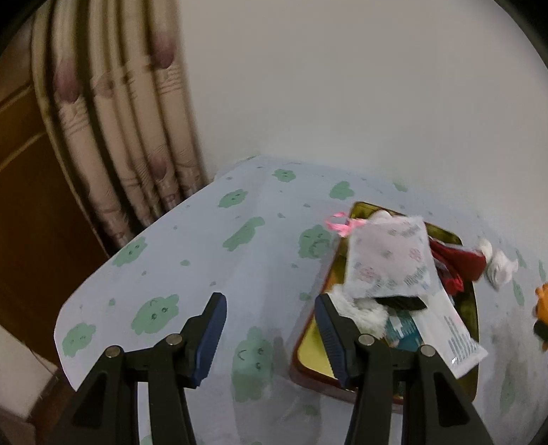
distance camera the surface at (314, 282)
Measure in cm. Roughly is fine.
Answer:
The camera is 25 cm from the surface at (314, 282).
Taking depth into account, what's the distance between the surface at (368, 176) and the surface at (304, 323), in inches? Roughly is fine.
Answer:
Straight line: 14 in.
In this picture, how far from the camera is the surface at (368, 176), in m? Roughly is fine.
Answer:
Somewhere near 0.44 m.
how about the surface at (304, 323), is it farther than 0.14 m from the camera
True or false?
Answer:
True
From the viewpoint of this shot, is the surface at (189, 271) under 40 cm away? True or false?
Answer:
True
